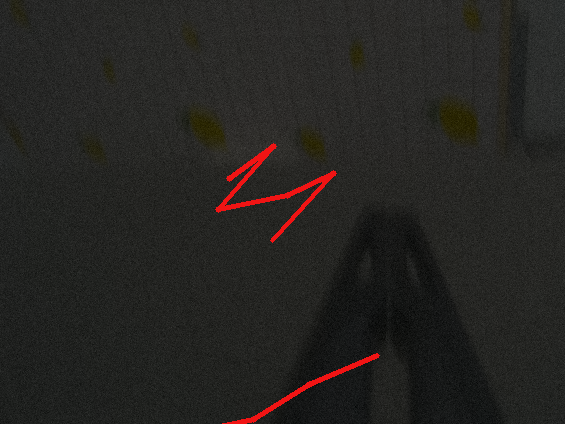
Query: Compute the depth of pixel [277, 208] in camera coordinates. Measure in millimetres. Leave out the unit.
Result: 431
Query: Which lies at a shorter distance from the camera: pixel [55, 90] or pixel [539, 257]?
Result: pixel [539, 257]
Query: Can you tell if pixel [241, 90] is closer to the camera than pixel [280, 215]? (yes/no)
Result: No
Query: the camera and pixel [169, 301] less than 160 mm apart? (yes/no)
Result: No
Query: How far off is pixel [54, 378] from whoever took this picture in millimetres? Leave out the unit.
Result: 318
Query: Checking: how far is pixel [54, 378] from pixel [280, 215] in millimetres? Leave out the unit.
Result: 194
